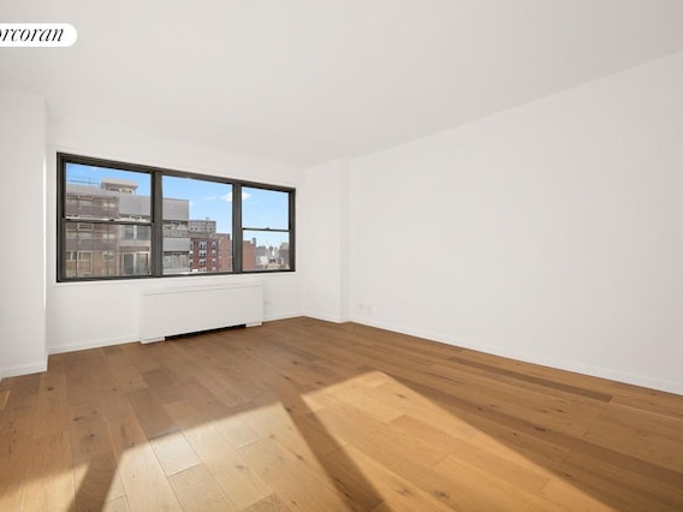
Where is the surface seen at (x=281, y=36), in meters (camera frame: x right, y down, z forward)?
(-0.44, -1.60, 2.35)

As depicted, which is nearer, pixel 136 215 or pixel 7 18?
pixel 7 18

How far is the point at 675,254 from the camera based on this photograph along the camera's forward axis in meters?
2.75

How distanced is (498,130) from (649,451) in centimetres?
313

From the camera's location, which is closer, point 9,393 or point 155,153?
point 9,393

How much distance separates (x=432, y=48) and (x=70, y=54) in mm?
2831

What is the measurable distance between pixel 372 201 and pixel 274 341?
2.60 metres

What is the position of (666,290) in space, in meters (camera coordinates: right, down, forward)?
(2.69, 0.28, 2.79)

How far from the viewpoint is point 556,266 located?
3339mm

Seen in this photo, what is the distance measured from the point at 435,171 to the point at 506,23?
2.14 meters

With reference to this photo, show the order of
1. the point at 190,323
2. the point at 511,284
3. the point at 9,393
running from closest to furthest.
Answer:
the point at 9,393 → the point at 511,284 → the point at 190,323

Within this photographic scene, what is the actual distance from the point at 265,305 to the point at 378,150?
312cm

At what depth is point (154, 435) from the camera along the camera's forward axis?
2.01 metres

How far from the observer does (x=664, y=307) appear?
9.16 feet

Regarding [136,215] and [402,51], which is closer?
[402,51]

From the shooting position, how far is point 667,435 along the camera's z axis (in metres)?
2.14

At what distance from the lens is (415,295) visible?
4.59 m

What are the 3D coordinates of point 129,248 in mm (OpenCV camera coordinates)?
(-2814, -105, 4204)

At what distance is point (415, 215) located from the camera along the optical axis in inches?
181

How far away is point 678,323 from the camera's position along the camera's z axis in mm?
2734

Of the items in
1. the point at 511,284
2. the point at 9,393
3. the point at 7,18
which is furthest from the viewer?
the point at 511,284

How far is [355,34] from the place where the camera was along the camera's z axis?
234 centimetres

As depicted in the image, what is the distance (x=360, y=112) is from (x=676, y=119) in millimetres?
2723
